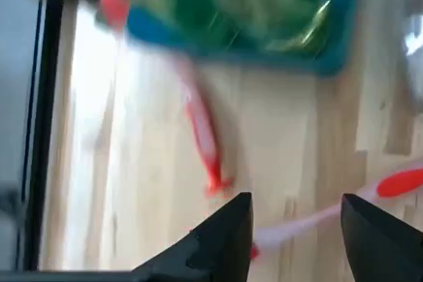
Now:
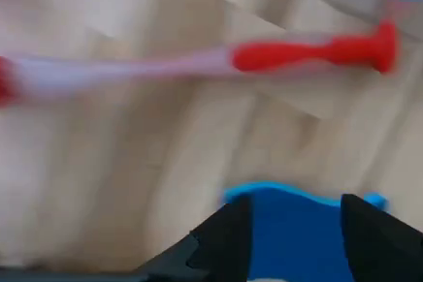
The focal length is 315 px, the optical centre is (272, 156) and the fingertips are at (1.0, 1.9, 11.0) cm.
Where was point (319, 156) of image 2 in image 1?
out of view
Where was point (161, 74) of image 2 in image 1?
[333, 216]
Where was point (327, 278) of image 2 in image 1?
out of view
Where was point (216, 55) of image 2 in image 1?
[366, 191]
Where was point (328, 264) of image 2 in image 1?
out of view
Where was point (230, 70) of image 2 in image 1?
[379, 198]
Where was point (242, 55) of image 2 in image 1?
[384, 187]
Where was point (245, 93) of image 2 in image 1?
[396, 211]
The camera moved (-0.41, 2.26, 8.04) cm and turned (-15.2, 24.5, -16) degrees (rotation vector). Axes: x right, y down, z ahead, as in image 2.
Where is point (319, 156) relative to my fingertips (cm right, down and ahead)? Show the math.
Match in image 1: out of view, so can't triangulate
Depth by eye: about 21.0 cm
Right of the camera = (x - centre x) * depth / focal length = (319 - 272) * 21.0 / 315 = 3.1 cm
Down from the camera = (y - centre y) * depth / focal length = (156 - 156) * 21.0 / 315 = 0.0 cm
From the fingertips = (right, down, depth) - fingertips = (3.1, 0.0, 21.0) - (1.0, 1.9, 11.0) = (2.1, -1.9, 10.0) cm
Between the fingers? no
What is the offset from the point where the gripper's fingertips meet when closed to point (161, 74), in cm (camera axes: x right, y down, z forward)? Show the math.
Match in image 1: (333, 216)
Lens distortion: small
Without the rotation = (333, 216) rotated by (15.2, -24.5, 16) degrees = (190, 127)
Shift in y = 127 - 74 = 53 px
Pixels from centre = 127 - 156 = -29 px
Depth = (focal length * move down - pixels from centre * move ahead) / shift = (315 * 2.26 - (-29) * 8.04) / 53 = (711.9 - (-233.16)) / 53 = 945.06 / 53 = 17.8 cm
Right of the camera = (x - centre x) * depth / focal length = (161 - 272) * 17.8 / 315 = -6.3 cm
Down from the camera = (y - centre y) * depth / focal length = (74 - 156) * 17.8 / 315 = -4.6 cm
From the fingertips = (right, down, depth) - fingertips = (-6.3, -4.6, 17.8) - (1.0, 1.9, 11.0) = (-7.3, -6.5, 6.8) cm
Between the fingers? no
